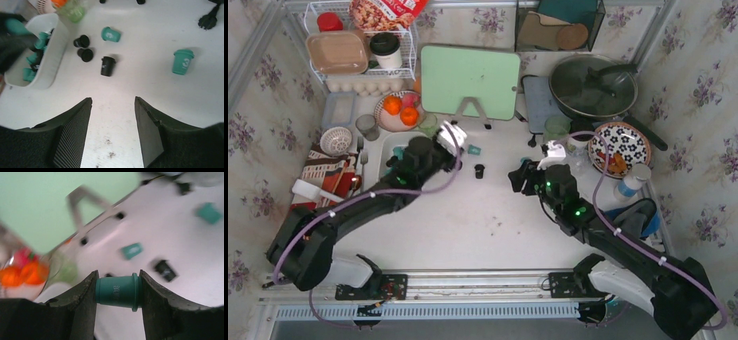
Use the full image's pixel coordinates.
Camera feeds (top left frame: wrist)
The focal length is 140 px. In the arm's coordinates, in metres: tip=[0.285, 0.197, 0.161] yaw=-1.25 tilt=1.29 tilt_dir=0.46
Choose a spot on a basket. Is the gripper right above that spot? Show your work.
Basket: pixel (52, 52)
Where the gripper would land: (142, 118)
Offset right in the image ≈ -0.229 m
Offset up in the image ≈ 0.190 m
Image right, in the arm's axes = (cos(yaw), sin(yaw)) = (cos(-1.25), sin(-1.25)) = (0.315, -0.949)
Image up, in the arm's axes = (-sin(yaw), cos(yaw)) = (0.949, 0.315)
Move = offset right * image right + offset up * image up = -0.229 * (0.315, -0.949) + 0.190 * (0.949, 0.315) = (0.108, 0.277) m
Target = tip + move = (0.285, 0.197) + (0.108, 0.277) = (0.393, 0.474) m
Length of the move = sqrt(0.108^2 + 0.277^2) = 0.297 m
Lined up (within 0.02 m)? 0.297 >= 0.02, so no
